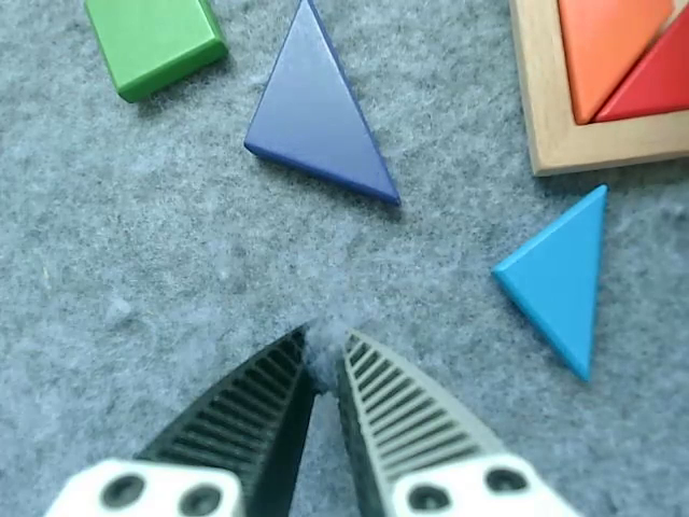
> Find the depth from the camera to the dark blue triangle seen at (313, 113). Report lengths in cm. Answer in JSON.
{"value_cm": 13}
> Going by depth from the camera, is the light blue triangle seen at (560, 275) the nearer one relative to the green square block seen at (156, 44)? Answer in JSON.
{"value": true}
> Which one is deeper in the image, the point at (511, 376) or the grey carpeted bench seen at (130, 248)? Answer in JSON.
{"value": "grey carpeted bench seen at (130, 248)"}
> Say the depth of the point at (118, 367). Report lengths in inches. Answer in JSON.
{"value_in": 6}
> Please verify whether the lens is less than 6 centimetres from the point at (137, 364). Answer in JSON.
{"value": false}
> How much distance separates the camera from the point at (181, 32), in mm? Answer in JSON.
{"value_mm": 141}
